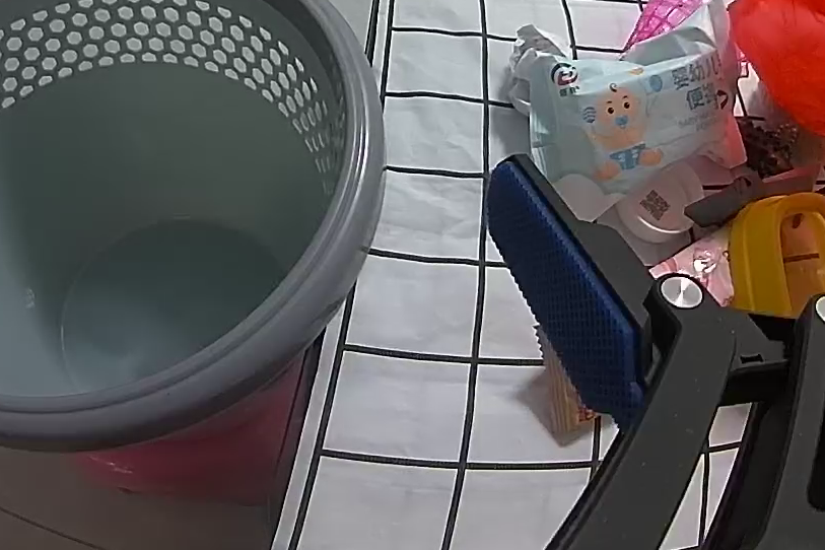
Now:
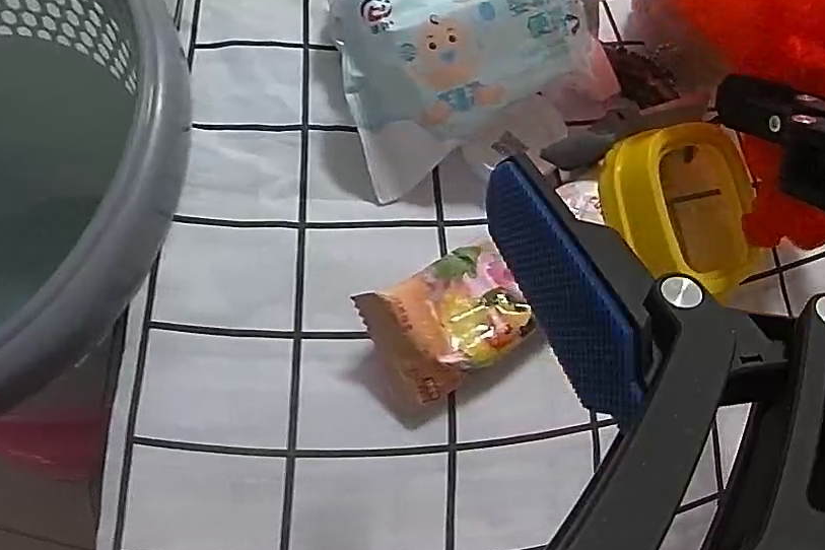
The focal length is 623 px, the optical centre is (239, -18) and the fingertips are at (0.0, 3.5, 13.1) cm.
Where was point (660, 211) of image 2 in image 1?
[779, 268]
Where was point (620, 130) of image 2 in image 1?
[747, 195]
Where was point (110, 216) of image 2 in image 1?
[325, 247]
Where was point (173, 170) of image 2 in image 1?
[375, 208]
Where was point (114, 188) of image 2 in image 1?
[328, 221]
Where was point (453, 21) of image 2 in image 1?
[628, 90]
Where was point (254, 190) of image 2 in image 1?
[439, 229]
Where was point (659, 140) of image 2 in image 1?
[780, 206]
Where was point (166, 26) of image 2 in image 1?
[367, 74]
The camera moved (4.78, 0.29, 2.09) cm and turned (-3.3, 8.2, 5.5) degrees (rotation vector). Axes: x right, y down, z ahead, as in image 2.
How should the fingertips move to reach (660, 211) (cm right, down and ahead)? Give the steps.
Match in image 1: (779, 268)
Lens distortion: too large to triangulate
Depth by eye ≈ 14.9 cm
Right of the camera ≈ 12.9 cm
Down from the camera ≈ 7.0 cm
From the fingertips = (right, down, depth) - fingertips = (12.9, 7.0, 14.9) - (0.0, 3.5, 13.1) = (12.9, 3.5, 1.8) cm
Is that point where the fingertips would close? no
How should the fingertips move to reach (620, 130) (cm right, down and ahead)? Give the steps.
Match in image 1: (747, 195)
Lens distortion: too large to triangulate
Depth by eye ≈ 18.5 cm
Right of the camera ≈ 13.4 cm
Down from the camera ≈ 5.2 cm
From the fingertips = (right, down, depth) - fingertips = (13.4, 5.2, 18.5) - (0.0, 3.5, 13.1) = (13.4, 1.7, 5.4) cm
Is that point where the fingertips would close? no
